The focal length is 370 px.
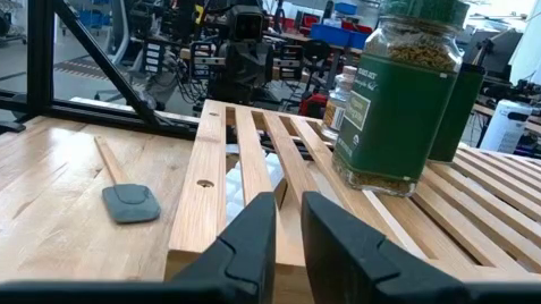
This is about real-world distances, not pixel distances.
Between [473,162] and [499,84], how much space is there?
4036 millimetres

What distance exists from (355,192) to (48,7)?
691 millimetres

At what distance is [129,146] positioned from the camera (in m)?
0.612

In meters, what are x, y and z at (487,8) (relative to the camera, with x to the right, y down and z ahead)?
(2.811, -1.866, 4.882)

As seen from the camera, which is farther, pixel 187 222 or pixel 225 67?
pixel 225 67

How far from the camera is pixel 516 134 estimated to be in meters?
2.137

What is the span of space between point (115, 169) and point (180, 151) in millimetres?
146

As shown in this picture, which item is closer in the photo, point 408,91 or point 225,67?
point 408,91

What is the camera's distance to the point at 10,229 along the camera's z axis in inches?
13.90

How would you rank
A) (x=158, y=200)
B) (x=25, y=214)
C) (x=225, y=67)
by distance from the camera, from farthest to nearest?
(x=225, y=67) > (x=158, y=200) > (x=25, y=214)

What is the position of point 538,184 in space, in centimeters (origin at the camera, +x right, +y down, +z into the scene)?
(22.0, 2.7, 31.3)

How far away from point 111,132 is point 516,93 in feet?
13.437

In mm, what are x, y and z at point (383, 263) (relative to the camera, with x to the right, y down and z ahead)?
(20, 20, 66)

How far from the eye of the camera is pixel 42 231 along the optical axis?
0.363m

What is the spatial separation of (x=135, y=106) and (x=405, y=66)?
62.7 centimetres

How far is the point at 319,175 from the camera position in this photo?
223 mm

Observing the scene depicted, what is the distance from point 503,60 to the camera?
13.131 feet

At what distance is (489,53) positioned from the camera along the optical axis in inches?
159.59

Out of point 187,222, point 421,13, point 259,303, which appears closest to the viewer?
point 259,303

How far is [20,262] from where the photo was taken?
31.9 centimetres

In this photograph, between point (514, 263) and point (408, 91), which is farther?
point (408, 91)

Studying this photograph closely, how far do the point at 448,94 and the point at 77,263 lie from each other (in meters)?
0.334

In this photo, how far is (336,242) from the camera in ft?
0.246
